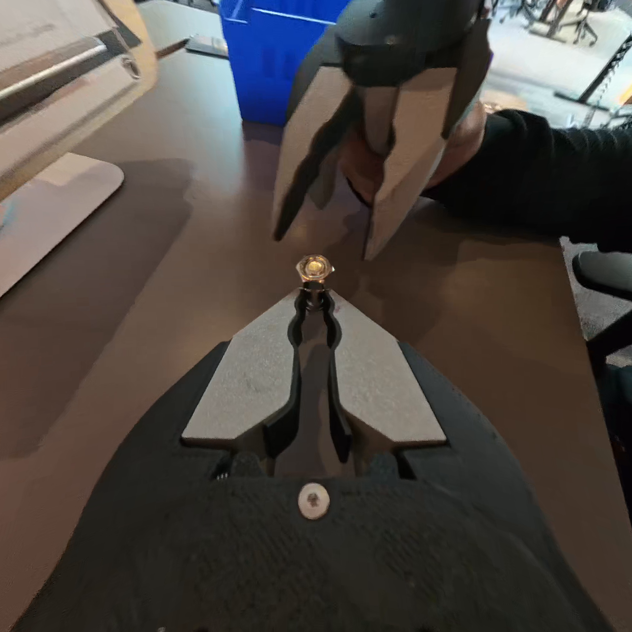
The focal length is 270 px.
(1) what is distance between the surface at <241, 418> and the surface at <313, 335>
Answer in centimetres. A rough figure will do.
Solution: ~13 centimetres.
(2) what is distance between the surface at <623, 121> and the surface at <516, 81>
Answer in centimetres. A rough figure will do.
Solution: ~108 centimetres.
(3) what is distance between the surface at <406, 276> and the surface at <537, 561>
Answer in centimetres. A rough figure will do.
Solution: ~21 centimetres.
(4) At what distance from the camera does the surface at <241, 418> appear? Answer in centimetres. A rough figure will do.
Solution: ~7 centimetres.
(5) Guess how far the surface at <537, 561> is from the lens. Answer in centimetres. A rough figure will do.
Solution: ~5 centimetres.
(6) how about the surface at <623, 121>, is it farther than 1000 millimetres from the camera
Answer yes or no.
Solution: Yes.
